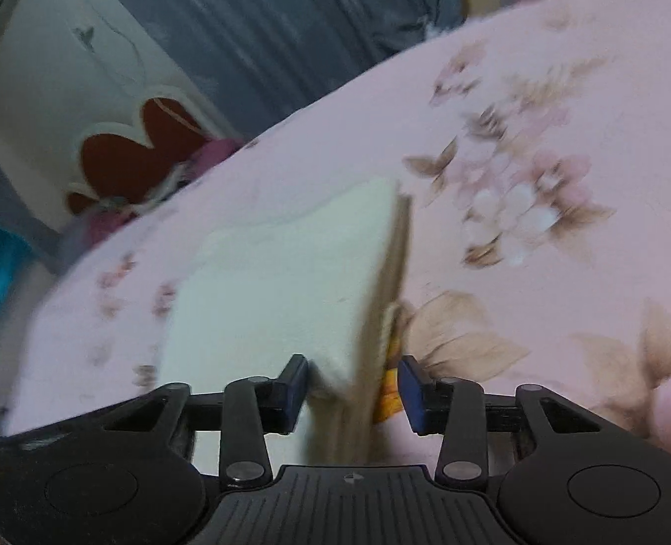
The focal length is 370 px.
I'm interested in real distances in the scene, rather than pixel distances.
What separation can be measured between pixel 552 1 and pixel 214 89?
150.6cm

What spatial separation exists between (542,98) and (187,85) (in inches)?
67.26

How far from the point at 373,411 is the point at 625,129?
9.04 inches

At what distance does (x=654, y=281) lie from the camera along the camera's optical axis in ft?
0.399

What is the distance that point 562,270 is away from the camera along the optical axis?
0.520 feet

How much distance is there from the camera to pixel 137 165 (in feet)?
5.967

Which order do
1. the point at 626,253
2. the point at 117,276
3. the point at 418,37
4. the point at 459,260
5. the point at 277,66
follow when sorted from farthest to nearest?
the point at 277,66 > the point at 418,37 > the point at 117,276 > the point at 459,260 > the point at 626,253

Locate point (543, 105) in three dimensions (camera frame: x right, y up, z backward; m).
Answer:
(0.155, 0.126, -0.226)

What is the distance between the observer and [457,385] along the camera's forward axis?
0.299 feet

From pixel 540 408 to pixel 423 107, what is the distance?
1.001 feet

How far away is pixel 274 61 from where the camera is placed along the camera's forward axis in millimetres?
1354

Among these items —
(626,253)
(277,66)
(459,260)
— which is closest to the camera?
(626,253)

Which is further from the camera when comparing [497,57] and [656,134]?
[497,57]

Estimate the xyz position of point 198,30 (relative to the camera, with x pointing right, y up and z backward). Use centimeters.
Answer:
(-59.3, 101.9, -123.7)

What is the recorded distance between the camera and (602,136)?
0.588 feet

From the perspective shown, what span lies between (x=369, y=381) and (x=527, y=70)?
0.291 meters

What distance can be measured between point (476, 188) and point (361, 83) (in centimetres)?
27.2

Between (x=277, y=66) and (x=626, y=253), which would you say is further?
(x=277, y=66)

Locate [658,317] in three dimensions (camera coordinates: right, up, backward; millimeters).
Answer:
(139, -19, -113)

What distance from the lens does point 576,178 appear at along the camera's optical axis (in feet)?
0.587

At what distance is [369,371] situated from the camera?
0.160 metres

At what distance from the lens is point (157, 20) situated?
1.191 metres

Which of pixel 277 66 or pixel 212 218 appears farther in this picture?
pixel 277 66
